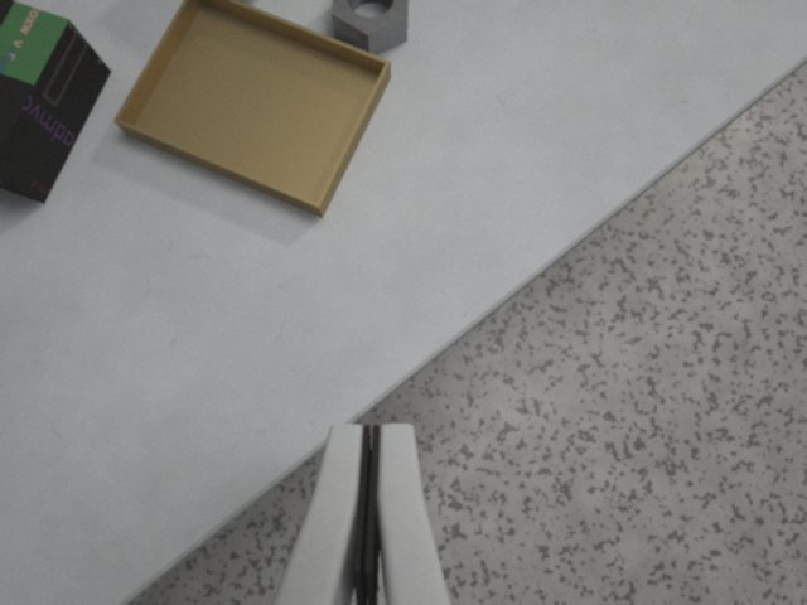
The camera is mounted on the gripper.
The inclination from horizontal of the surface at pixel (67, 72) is 90 degrees.
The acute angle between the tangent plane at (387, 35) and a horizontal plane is 90 degrees.
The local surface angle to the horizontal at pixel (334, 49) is 88 degrees.
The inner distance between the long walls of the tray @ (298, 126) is 81 millimetres.
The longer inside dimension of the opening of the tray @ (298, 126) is 108 millimetres.
